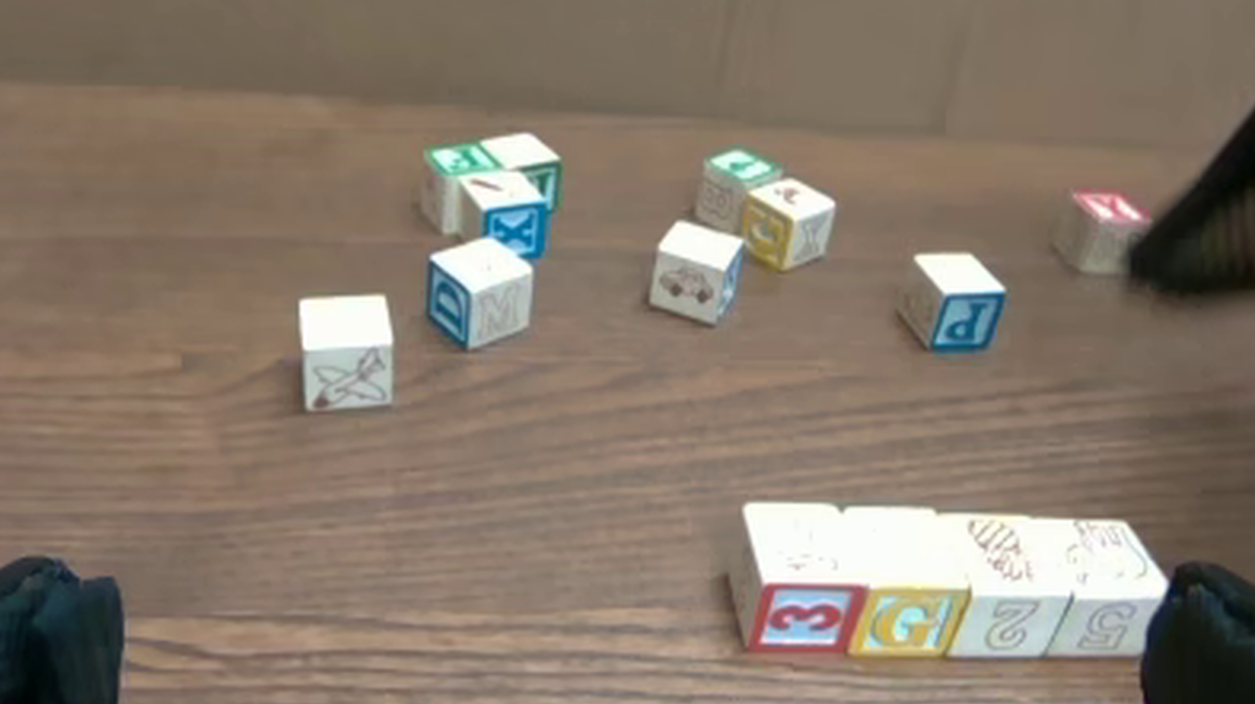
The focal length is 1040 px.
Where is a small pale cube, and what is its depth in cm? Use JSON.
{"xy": [699, 262], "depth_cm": 43.3}
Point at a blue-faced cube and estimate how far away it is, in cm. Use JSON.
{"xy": [508, 215], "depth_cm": 45.7}
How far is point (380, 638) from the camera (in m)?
0.292
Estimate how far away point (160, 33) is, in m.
0.600
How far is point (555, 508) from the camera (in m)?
0.343
